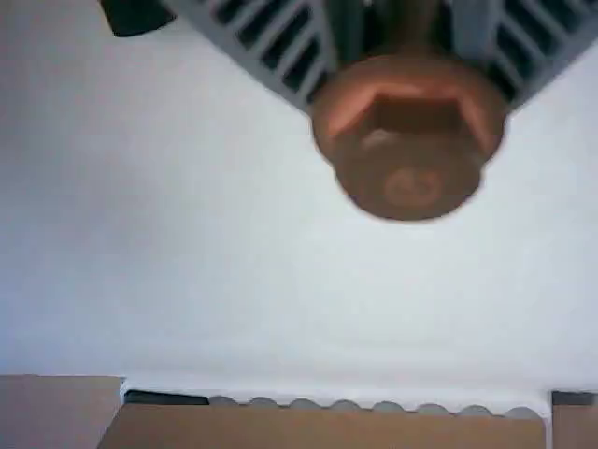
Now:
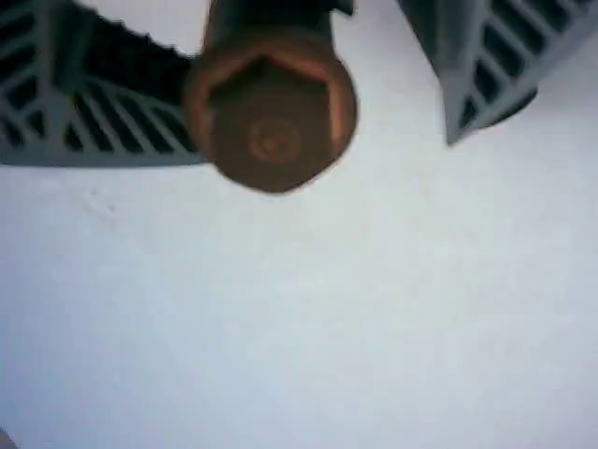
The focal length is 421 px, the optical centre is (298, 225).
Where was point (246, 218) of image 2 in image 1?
[396, 287]
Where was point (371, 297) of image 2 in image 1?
[507, 378]
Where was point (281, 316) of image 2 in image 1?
[422, 379]
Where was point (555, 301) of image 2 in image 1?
out of view
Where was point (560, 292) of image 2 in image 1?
out of view
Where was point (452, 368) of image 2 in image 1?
out of view
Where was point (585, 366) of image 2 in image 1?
out of view
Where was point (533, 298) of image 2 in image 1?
out of view
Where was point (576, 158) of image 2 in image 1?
out of view
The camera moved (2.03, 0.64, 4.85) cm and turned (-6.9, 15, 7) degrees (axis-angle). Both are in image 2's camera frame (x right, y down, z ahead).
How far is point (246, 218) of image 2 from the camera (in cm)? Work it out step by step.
In image 1: (396, 287)
Lens distortion: small
With the camera's turn undone = (396, 287) rotated by (6.9, -15, -7) degrees = (287, 229)
Parallax in x = 287 - 246 = 41 px
Pixels from centre = 287 - 298 = -11 px
Depth = (focal length * move right - pixels from centre * move ahead) / parallax = (421 * 2.03 - (-11) * 4.85) / 41 = (854.63 - (-53.35)) / 41 = 907.98 / 41 = 22.1 cm
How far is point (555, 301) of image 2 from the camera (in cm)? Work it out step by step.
In image 1: out of view, so can't triangulate
Estimated depth: about 25.0 cm
